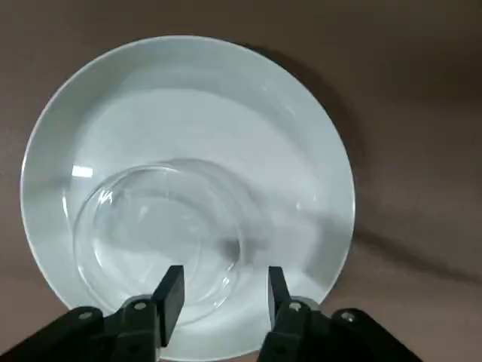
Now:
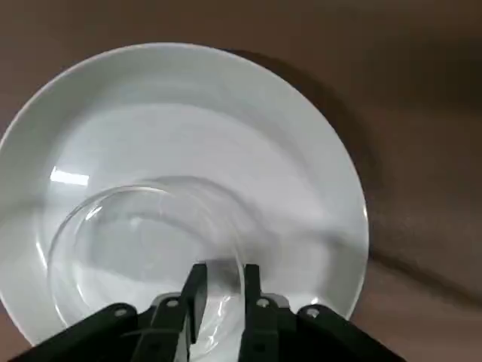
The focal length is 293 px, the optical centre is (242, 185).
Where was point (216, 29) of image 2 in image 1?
[221, 22]
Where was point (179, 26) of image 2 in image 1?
[187, 18]
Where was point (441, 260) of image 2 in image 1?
[416, 236]
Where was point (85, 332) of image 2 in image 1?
on the gripper
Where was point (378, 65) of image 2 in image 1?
[364, 59]
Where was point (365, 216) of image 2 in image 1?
[348, 191]
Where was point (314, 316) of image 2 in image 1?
on the gripper
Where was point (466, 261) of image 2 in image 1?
[438, 237]
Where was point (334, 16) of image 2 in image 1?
[326, 14]
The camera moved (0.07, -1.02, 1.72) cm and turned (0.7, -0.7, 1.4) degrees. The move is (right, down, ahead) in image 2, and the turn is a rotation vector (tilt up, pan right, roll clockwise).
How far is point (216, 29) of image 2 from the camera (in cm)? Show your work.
In image 1: (221, 22)
Lens distortion: small
Without the rotation = (221, 22) rotated by (-0.7, 0.7, -1.4) degrees = (221, 27)
Parallax in x = 221 - 216 = 5 px, too small to triangulate
Depth ≈ 14.0 cm
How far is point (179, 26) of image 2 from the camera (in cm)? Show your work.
In image 1: (187, 18)
Lens distortion: small
Without the rotation = (187, 18) rotated by (-0.7, 0.7, -1.4) degrees = (187, 24)
Parallax in x = 187 - 179 = 8 px, too small to triangulate
Depth ≈ 14.1 cm
